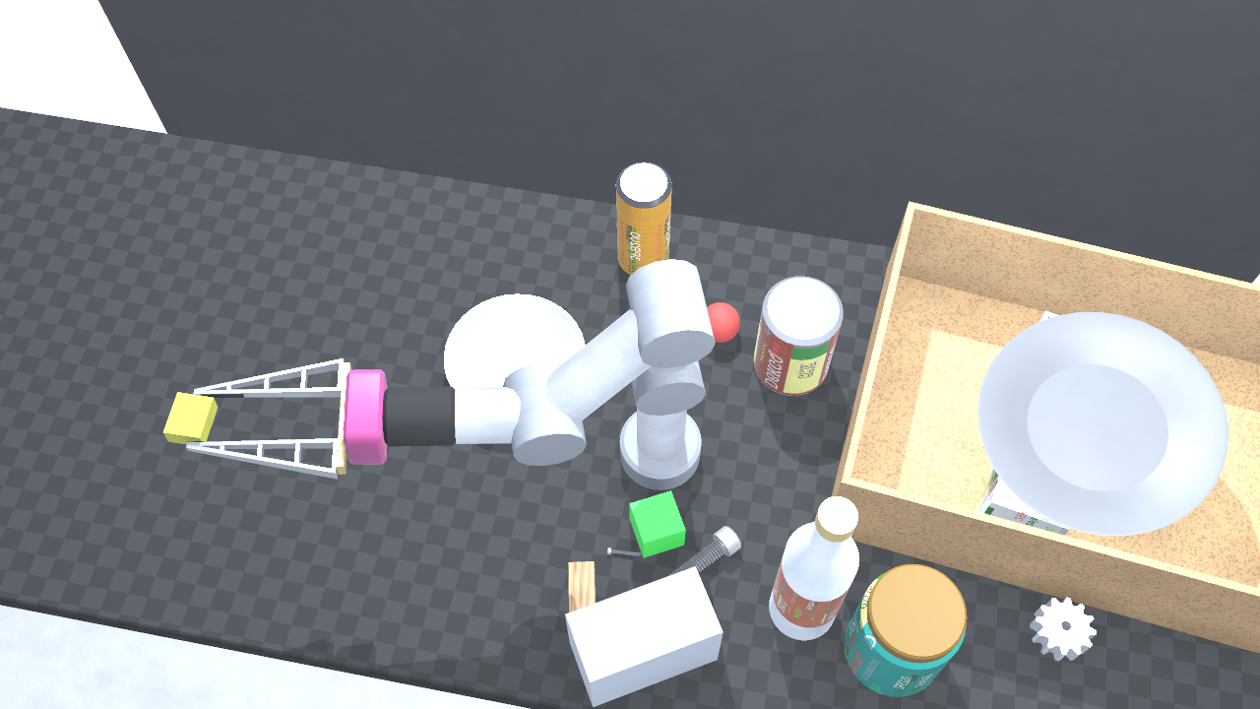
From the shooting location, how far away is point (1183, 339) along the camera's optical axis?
1.26 m

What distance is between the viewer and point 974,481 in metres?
1.20

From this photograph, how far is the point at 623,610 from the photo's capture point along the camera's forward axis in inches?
41.46

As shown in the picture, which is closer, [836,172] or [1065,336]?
[1065,336]

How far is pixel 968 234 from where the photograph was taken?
1.22m

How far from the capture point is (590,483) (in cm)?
120.3

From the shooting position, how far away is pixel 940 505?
106.3 cm

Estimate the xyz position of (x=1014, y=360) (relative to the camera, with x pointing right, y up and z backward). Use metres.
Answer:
(0.351, -0.006, -1.161)

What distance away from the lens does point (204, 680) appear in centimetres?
192.3

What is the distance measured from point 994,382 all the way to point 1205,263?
784 mm

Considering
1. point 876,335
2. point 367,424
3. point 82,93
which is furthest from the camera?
point 82,93

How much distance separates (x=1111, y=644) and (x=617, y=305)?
0.56m

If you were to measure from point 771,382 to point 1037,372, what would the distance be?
0.806ft

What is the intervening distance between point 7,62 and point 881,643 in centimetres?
220.6

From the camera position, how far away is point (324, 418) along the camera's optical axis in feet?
4.05

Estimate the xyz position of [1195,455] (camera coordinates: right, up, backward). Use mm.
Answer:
(493, -88, -1108)

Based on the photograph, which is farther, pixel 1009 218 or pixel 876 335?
pixel 1009 218

